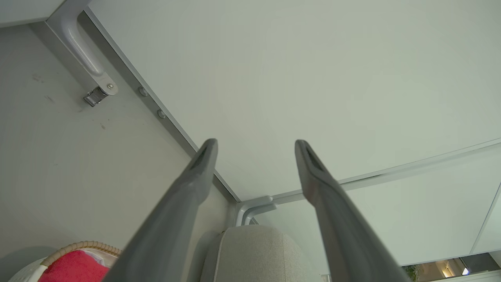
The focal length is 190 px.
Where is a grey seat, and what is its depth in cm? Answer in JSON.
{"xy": [254, 250], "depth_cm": 58.8}
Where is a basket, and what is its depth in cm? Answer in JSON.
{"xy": [80, 247], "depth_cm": 27.9}
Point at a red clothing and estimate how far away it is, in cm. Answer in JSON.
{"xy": [74, 268], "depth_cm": 26.5}
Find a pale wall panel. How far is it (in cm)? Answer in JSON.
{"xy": [313, 78], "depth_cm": 56.7}
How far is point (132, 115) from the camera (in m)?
0.626
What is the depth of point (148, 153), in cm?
64.0
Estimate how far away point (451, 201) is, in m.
0.850
